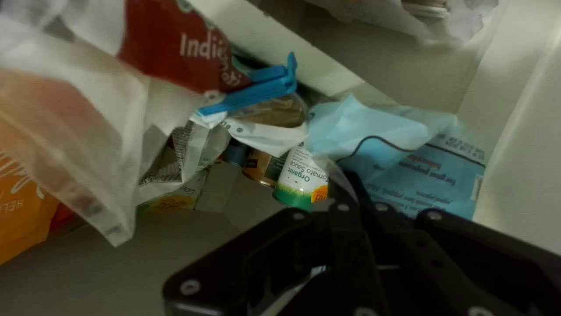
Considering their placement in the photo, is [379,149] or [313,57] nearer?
[379,149]

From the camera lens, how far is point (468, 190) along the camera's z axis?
0.533 ft

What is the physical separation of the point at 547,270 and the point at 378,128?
0.08m

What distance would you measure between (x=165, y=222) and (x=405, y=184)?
30.4 centimetres

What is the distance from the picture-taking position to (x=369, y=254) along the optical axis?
3.61 inches

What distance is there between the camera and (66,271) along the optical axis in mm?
255

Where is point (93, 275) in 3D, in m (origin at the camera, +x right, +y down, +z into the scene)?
(-0.154, 0.095, 0.263)

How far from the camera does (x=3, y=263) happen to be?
0.22 metres

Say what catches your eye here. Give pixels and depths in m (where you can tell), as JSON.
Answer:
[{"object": "bright orange packet", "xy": [22, 214], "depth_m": 0.210}, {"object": "blue plastic clip", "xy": [254, 90]}]

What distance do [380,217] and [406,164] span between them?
5.2 cm

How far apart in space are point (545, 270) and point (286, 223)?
3.04 inches

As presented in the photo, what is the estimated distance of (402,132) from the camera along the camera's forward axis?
5.86 inches

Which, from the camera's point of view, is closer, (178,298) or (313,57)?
(178,298)

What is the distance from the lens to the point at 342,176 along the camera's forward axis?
157 millimetres

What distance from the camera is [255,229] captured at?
112 mm

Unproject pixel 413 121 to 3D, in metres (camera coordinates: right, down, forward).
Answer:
(0.061, -0.018, 0.148)

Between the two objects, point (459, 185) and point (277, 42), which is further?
point (277, 42)

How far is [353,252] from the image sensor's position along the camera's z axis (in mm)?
93
